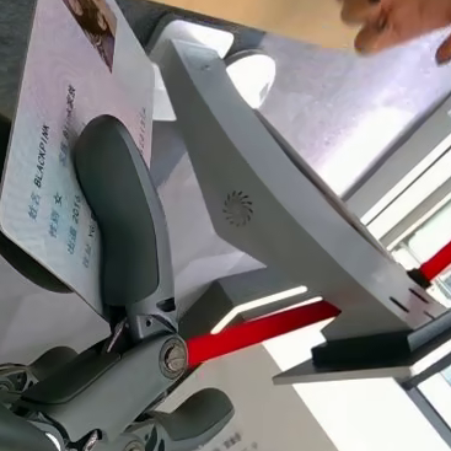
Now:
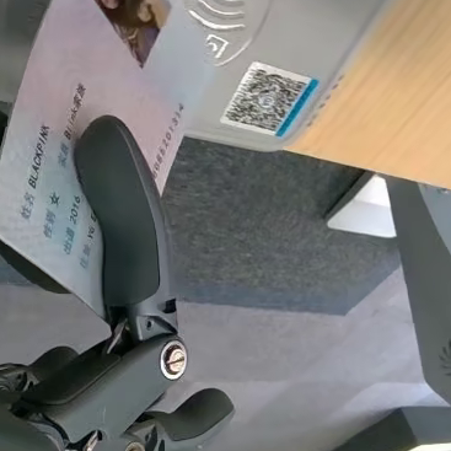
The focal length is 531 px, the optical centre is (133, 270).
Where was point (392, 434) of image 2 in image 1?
[214, 303]
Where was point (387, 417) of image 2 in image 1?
[207, 290]
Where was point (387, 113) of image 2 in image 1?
out of view
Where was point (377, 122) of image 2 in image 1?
out of view
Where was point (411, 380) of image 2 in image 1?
[220, 252]
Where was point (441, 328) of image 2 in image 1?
[221, 187]
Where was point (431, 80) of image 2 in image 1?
out of view
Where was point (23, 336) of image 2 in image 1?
out of view
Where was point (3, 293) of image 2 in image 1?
out of view
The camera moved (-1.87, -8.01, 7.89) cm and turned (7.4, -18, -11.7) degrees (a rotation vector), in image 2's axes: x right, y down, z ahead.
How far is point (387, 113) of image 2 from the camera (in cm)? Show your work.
Same point in image 1: out of view, so can't triangulate
Depth by eye ≈ 22.1 cm
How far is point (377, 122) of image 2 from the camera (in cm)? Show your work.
Same point in image 1: out of view, so can't triangulate
Depth by eye ≈ 22.4 cm
